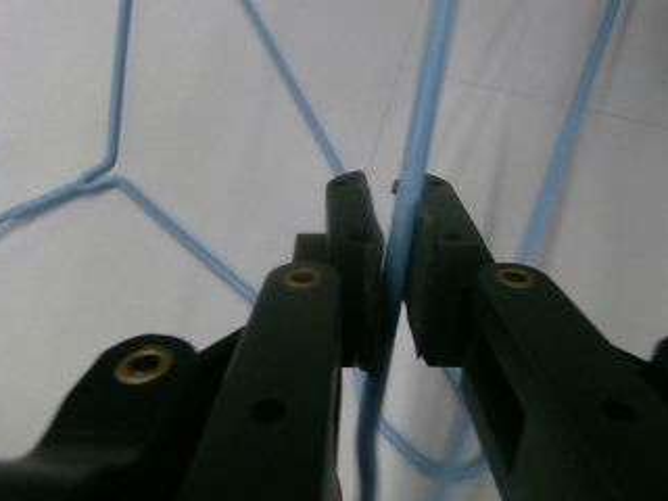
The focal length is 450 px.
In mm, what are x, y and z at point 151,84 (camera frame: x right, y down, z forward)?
(-97, -89, 245)

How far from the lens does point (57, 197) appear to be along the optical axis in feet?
0.753

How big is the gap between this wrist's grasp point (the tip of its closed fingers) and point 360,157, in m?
0.122

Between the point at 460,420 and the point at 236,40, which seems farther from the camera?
the point at 236,40

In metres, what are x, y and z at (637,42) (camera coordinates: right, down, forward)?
(0.156, -0.107, 0.224)

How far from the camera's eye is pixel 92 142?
0.783 feet

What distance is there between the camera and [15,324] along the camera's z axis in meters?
0.216

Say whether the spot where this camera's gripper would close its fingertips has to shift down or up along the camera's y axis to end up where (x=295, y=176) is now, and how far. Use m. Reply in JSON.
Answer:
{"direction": "up", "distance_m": 0.032}

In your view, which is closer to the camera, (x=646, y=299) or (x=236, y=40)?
(x=646, y=299)

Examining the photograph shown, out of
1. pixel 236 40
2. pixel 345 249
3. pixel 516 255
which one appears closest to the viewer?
pixel 345 249

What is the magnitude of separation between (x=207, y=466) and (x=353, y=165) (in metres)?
0.186

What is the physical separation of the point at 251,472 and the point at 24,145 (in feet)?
0.852

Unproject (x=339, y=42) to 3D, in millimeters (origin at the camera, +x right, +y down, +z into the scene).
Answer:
(3, -111, 241)

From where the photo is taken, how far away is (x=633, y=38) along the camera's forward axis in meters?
0.225

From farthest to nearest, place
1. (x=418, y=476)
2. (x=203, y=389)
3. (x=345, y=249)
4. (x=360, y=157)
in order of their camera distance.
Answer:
(x=360, y=157) > (x=418, y=476) > (x=345, y=249) > (x=203, y=389)

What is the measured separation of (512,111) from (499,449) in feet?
0.629

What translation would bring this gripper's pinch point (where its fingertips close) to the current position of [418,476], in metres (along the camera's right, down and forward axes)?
(0.025, 0.097, 0.075)

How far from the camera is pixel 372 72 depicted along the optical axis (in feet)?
0.770

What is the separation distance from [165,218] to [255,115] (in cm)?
6.8

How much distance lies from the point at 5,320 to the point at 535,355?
24.0 centimetres

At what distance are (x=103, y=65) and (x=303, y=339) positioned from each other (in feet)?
0.813

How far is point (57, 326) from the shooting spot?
21.4 centimetres

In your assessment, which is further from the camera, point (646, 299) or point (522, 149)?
point (522, 149)

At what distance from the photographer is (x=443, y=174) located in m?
0.216

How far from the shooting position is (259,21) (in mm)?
249

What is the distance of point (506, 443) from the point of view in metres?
0.070

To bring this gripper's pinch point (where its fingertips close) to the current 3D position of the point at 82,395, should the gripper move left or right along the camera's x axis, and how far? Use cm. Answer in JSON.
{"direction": "left", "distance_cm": 4.2}
